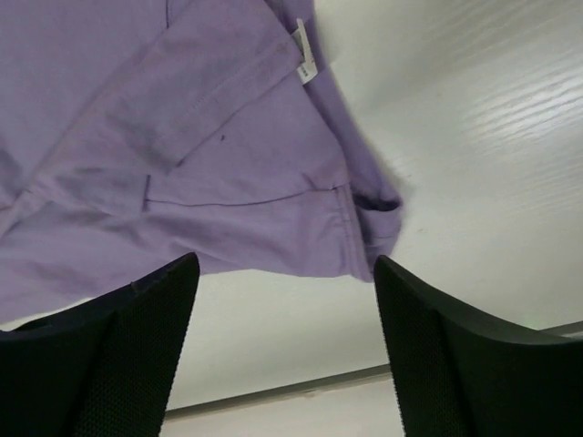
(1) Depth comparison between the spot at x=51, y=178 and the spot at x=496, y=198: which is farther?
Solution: The spot at x=51, y=178
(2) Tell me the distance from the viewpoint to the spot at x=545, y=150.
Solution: 19.4 cm
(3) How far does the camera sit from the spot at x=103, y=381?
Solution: 8.1 cm
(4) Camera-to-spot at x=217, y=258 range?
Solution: 27.9 cm
